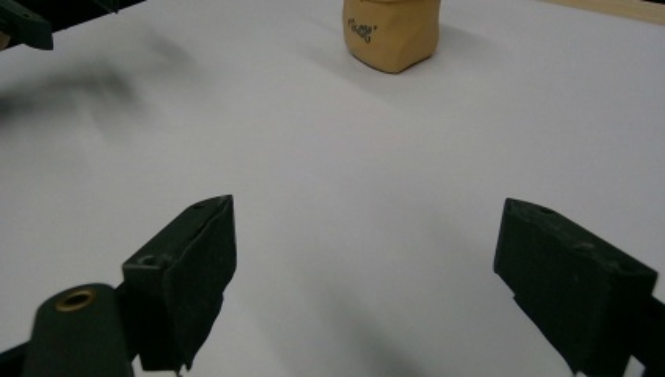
Query: How far does the surface at (x=275, y=170) lie from the point of view of this shot (mm)? Return JSON.
Result: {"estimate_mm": 235}
Query: Need depth of the cup at pixel (x=392, y=32) from the camera. (in mm) Return JSON.
Result: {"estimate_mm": 261}
Query: Could you estimate how far the surface at (x=355, y=21) is from the camera (mm)? Return JSON.
Result: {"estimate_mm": 279}
Query: Is the camera closer to the surface at (x=515, y=217) than to the surface at (x=353, y=208)? Return JSON.
Result: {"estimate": true}
Query: In terms of depth, which comes first from the camera: the surface at (x=428, y=49) or the surface at (x=452, y=142)? Return JSON.
Result: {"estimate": "surface at (x=452, y=142)"}
Query: Estimate the true distance between the surface at (x=355, y=21) and the cup at pixel (x=392, y=32). (in mm) Return JSON.
Result: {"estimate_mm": 37}
Query: Check whether the distance from the camera to the surface at (x=261, y=253) is below 100mm. Return JSON.
Result: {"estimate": false}
Query: Estimate how far the surface at (x=452, y=142) lies from the surface at (x=261, y=253) in the physical scene. (in mm) Return JSON.
Result: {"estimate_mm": 140}
